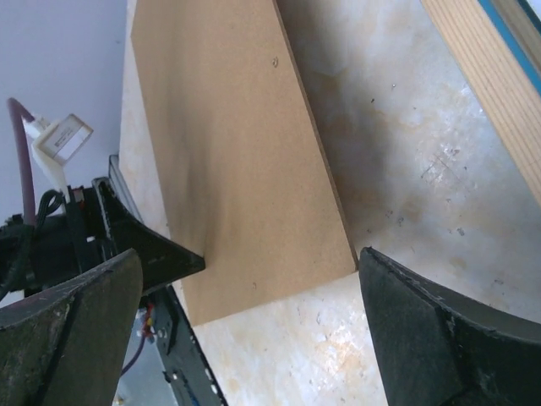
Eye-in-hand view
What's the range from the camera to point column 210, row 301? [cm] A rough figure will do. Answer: Roughly 34 centimeters
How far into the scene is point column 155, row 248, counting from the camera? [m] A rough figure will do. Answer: Roughly 0.31 meters
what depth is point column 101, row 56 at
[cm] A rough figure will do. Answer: Roughly 59 centimeters
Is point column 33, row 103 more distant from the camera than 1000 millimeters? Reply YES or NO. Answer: NO
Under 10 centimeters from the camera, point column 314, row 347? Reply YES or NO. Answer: NO
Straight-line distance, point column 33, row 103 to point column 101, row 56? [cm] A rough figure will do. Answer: Roughly 14 centimeters
